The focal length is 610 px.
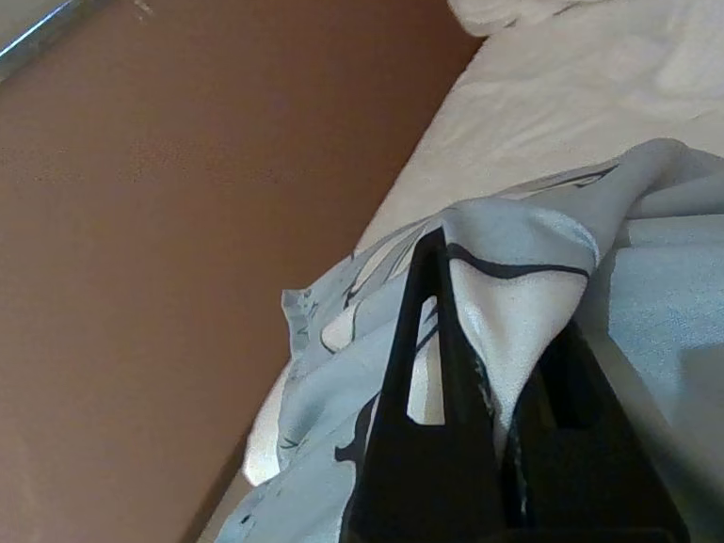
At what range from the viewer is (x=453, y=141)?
3.315 ft

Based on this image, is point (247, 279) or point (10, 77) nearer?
point (10, 77)

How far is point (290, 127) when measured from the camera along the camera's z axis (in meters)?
1.81

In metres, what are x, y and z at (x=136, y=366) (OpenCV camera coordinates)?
(-0.535, 0.227, 1.514)

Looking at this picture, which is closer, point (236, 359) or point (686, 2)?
point (686, 2)

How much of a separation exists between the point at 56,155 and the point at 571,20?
1.12 meters

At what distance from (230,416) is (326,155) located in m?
0.81

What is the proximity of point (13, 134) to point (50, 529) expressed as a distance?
85.4 cm

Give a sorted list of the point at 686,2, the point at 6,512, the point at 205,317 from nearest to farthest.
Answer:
the point at 686,2 → the point at 6,512 → the point at 205,317

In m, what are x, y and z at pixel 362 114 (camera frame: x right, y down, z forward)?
(0.004, -0.515, 1.991)

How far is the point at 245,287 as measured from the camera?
5.600 ft

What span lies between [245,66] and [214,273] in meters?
0.58

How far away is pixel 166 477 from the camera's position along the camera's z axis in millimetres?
1558

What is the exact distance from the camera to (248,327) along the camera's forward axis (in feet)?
5.61

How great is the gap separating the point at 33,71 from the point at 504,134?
1.05 metres

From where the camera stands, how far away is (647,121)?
75.5 centimetres

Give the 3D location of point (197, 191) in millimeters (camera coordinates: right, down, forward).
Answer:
(-422, -207, 1621)

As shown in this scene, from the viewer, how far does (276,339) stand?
176.3 cm

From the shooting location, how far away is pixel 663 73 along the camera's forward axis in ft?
2.52

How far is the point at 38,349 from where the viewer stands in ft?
4.54

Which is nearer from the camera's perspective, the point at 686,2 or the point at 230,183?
the point at 686,2

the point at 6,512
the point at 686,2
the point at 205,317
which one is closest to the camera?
the point at 686,2

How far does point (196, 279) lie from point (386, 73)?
0.97 metres
